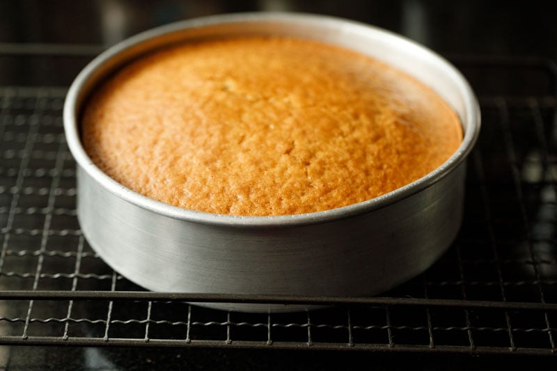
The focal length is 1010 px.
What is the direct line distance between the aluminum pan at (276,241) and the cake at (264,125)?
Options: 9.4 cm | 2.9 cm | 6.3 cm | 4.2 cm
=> 9.4 cm
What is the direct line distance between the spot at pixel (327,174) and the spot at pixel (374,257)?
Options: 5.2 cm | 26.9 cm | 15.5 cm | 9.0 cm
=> 5.2 cm
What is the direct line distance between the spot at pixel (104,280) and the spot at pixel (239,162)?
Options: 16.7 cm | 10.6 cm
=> 10.6 cm
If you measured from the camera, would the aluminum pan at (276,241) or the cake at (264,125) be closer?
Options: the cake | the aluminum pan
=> the aluminum pan
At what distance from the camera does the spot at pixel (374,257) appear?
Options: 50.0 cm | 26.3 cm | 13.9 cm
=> 50.0 cm
